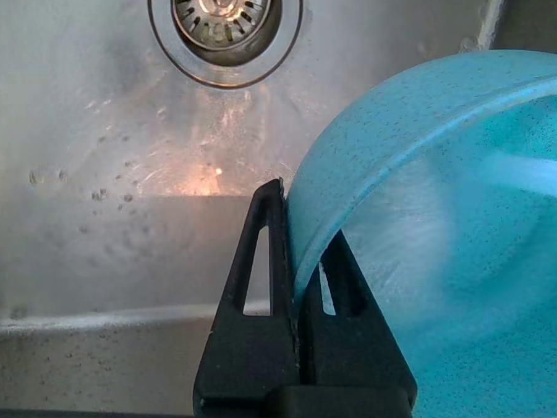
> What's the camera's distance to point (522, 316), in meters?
Maybe 0.149 m.
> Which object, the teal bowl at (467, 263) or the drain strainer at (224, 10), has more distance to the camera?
The drain strainer sits farther back.
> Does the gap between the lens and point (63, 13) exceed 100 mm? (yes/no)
Yes
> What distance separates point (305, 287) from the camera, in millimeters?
Around 90 mm.
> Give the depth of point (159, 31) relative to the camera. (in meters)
0.303 m.
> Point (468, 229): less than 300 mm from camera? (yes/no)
Yes
